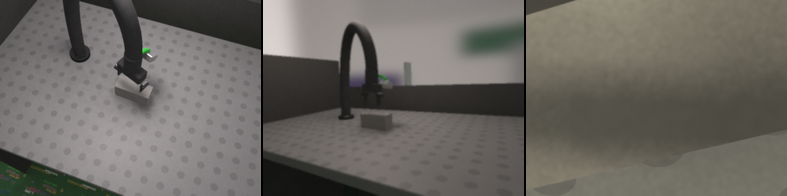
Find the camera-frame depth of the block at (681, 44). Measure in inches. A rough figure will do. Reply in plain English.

5 inches or so.

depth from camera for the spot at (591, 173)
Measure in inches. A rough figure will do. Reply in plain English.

It's 6 inches away.

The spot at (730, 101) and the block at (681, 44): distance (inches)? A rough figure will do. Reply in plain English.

1 inch or so.

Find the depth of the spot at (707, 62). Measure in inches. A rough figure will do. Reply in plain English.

That's 5 inches.

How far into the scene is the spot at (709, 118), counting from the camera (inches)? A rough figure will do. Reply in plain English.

Looks like 5 inches.

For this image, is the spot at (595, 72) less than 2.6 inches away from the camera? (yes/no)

no

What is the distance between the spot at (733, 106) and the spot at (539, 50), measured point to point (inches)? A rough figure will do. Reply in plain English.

2 inches or so.

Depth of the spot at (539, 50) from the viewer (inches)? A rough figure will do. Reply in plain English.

That's 5 inches.

